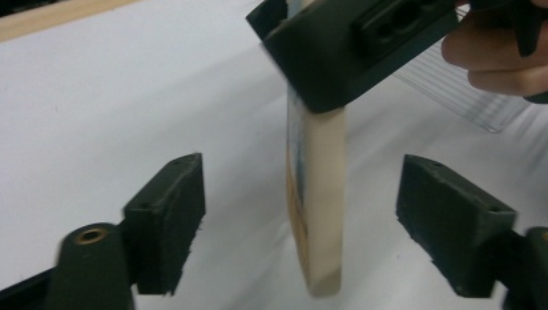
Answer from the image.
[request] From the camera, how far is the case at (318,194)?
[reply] That's 94mm.
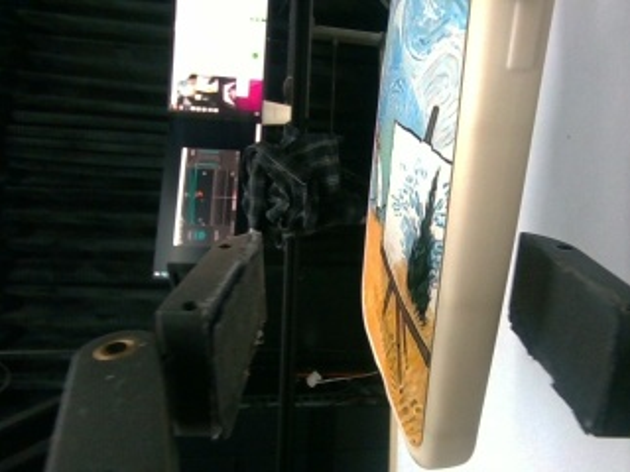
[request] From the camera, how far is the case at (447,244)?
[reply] That's 77mm.
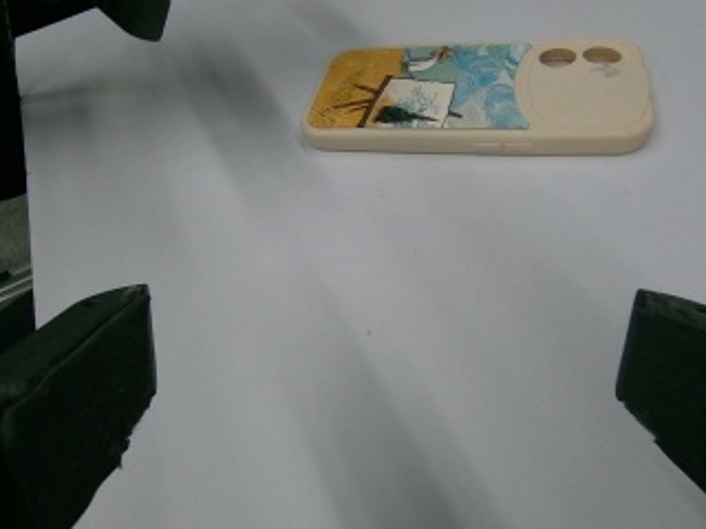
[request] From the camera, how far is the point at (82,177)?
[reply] That's 285mm.
